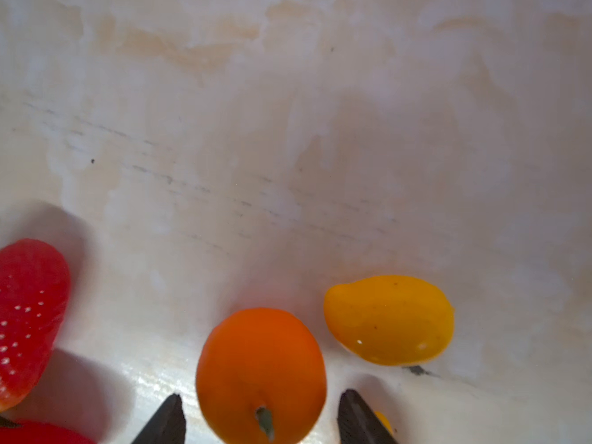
Input: Fingertips to the small round orange tangerine located at [260, 367]: how far? [cm] Roughly is fine. Don't use digits.
Output: Two centimetres.
